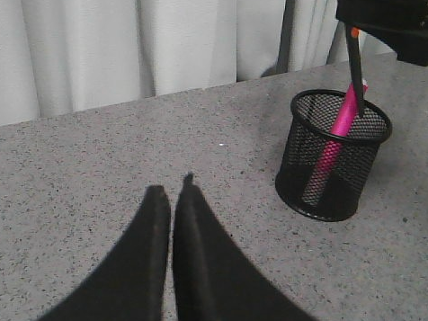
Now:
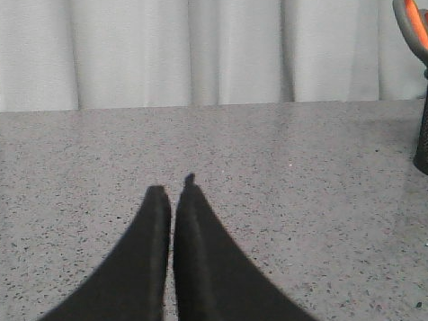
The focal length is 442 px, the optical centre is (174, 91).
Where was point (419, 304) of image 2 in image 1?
out of view
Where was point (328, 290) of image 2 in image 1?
out of view
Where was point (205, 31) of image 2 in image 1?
[48, 30]
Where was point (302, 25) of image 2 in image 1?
[161, 15]
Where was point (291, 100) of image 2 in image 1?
[152, 93]
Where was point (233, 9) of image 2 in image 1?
[81, 7]
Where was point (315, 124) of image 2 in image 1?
[179, 134]
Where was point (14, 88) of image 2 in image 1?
out of view
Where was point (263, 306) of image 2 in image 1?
on the gripper
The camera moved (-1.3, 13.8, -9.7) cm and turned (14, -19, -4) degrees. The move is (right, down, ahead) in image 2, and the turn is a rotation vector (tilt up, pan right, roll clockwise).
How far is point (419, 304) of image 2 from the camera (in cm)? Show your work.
Same point in image 1: out of view, so can't triangulate
Depth ≈ 27.2 cm
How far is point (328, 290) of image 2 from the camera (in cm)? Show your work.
Same point in image 1: out of view, so can't triangulate
Depth ≈ 28.2 cm
